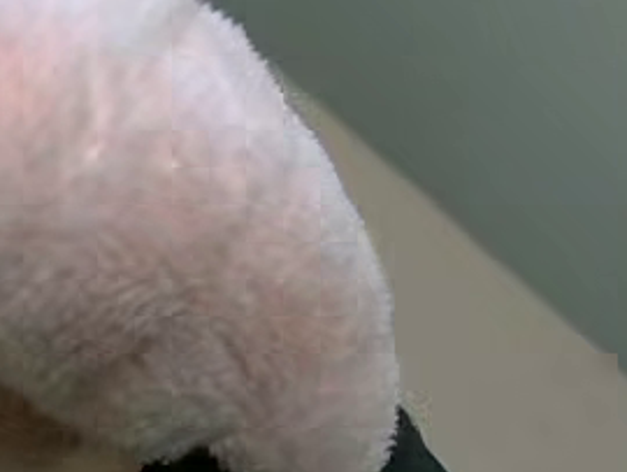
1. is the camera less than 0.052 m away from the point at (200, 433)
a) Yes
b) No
b
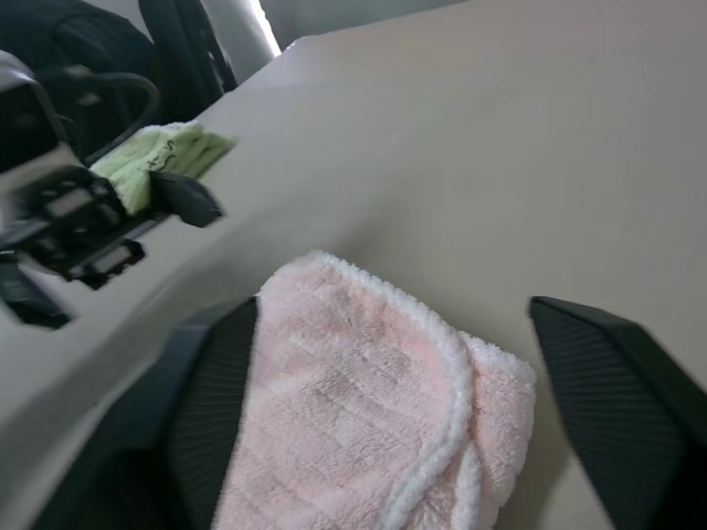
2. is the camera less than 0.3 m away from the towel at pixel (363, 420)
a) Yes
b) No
a
